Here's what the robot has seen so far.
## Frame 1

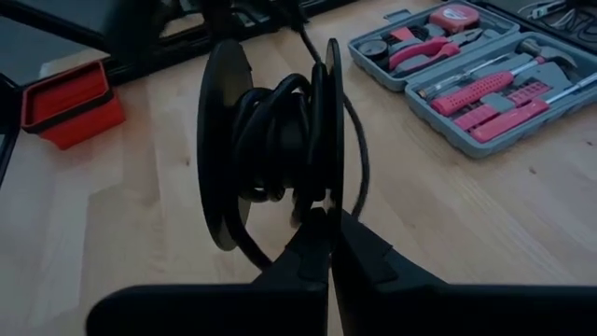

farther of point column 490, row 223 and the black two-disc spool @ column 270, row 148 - point column 490, row 223
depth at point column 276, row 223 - 29.8 centimeters
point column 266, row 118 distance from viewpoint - 10.5 centimeters
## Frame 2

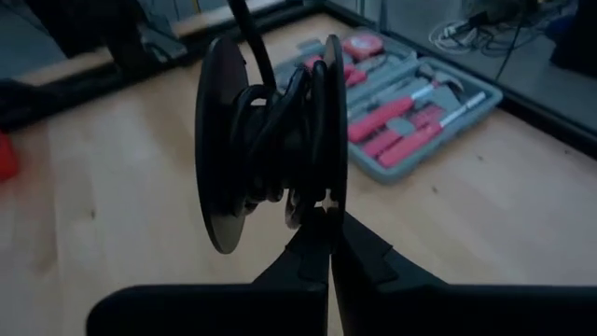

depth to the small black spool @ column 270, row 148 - 10.4 centimeters
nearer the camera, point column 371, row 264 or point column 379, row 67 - point column 371, row 264
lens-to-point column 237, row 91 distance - 11.8 centimeters
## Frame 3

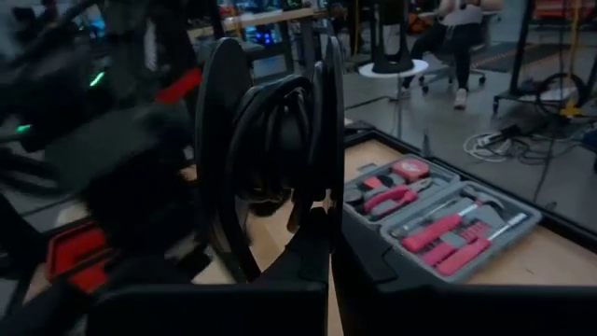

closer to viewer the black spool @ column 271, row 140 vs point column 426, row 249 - the black spool @ column 271, row 140
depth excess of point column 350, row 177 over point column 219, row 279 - 18.4 centimeters
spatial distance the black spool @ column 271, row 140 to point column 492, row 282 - 39.5 centimeters
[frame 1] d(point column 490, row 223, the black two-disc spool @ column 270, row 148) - 24.6 centimeters
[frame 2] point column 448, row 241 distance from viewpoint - 27.5 centimeters
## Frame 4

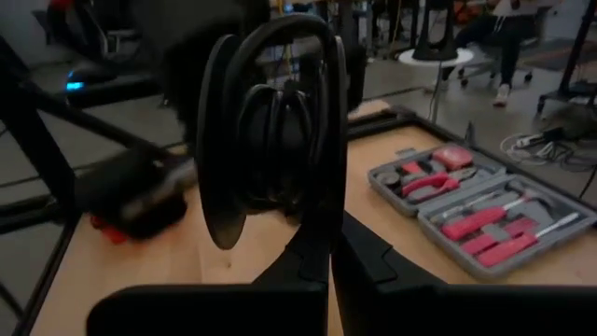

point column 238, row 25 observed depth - 15.7 centimeters
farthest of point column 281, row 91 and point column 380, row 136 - point column 380, row 136
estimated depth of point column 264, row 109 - 10.8 centimeters
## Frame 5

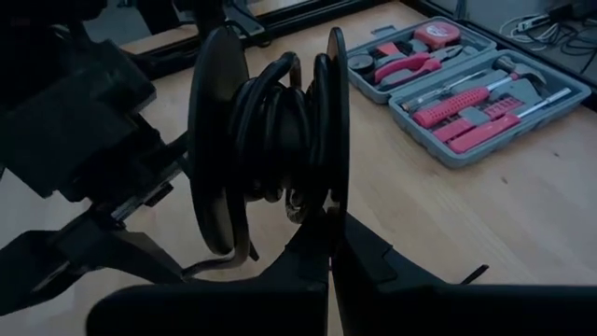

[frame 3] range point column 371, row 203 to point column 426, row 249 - 12.0 centimeters
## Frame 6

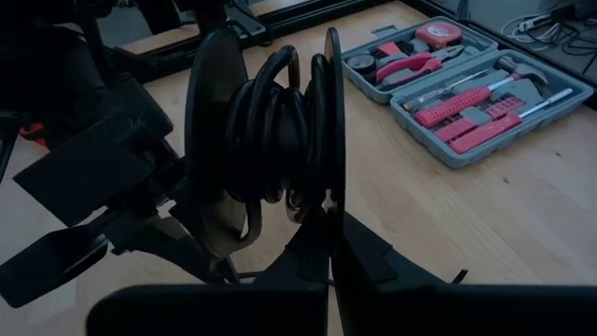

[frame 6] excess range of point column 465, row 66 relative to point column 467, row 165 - 7.3 centimeters
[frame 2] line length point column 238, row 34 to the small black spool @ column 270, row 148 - 52.0 centimeters
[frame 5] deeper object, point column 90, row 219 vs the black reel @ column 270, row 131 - point column 90, row 219
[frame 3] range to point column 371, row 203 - 50.8 centimeters
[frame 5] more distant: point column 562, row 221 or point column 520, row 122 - point column 520, row 122
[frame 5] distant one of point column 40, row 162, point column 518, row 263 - point column 518, row 263
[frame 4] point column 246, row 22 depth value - 16.0 centimeters
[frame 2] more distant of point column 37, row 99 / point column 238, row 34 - point column 238, row 34
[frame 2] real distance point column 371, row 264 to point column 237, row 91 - 8.3 centimeters
